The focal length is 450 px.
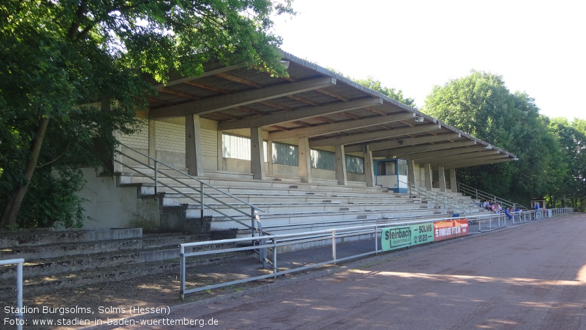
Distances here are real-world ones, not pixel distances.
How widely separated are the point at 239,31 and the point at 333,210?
36.4 feet

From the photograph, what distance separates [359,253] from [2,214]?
9.81 metres

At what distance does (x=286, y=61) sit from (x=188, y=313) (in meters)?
8.18

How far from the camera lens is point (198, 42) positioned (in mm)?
11258

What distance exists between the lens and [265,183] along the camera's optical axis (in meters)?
20.5

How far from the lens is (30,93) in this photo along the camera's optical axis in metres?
7.93

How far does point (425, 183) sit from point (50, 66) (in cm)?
4071

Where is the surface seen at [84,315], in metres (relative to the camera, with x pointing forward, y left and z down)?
(6.44, 2.97, 2.15)

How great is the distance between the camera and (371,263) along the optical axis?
1239 centimetres

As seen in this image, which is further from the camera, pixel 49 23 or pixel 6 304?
pixel 49 23

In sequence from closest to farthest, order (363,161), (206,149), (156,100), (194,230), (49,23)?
(49,23) < (194,230) < (156,100) < (206,149) < (363,161)

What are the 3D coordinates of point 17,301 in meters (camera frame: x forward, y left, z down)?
(5.42, 3.30, 1.63)

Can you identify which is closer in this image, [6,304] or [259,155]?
[6,304]

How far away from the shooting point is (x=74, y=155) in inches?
465

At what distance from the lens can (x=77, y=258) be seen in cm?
906

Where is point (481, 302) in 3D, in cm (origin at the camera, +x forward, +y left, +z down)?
(759, -316, 231)

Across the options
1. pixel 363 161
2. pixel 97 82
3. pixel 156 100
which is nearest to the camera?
pixel 97 82

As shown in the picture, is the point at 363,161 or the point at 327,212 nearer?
the point at 327,212

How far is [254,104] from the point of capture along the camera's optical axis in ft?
63.7

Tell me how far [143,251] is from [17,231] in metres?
3.18

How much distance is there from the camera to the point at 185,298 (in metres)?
7.57

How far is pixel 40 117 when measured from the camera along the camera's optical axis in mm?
10023

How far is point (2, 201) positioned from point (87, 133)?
11.5ft
